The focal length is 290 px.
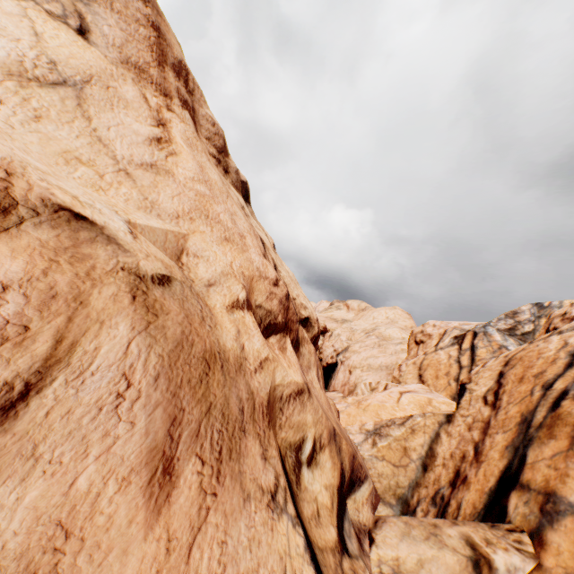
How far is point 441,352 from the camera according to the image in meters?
25.2

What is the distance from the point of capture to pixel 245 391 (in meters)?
3.65

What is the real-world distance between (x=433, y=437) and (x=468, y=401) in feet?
8.53

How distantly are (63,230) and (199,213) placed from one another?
2723mm

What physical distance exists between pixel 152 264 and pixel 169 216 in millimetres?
1497

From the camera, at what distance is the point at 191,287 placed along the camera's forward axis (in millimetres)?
3893

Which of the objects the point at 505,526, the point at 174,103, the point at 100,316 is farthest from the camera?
the point at 505,526

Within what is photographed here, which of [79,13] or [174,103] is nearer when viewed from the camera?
[79,13]

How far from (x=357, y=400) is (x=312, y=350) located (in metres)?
18.9

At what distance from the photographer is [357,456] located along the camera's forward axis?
22.0 feet

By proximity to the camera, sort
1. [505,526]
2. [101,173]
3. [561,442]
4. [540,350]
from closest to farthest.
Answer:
[101,173], [505,526], [561,442], [540,350]

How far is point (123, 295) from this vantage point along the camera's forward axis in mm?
2461

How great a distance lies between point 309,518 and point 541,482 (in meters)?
7.45

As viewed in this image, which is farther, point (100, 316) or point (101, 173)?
point (101, 173)

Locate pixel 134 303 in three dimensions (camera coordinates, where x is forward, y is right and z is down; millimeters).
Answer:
(2527, -1339, 146)

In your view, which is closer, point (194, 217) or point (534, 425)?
point (194, 217)

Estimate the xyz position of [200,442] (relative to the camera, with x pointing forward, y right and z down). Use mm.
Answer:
(2717, -819, 1473)

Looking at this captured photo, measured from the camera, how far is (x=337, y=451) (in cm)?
556

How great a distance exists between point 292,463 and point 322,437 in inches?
37.5

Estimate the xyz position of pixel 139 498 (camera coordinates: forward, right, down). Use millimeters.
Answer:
(2105, -1082, 1549)

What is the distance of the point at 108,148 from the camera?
3975mm

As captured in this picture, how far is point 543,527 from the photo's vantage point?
662 cm

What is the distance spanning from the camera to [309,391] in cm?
536
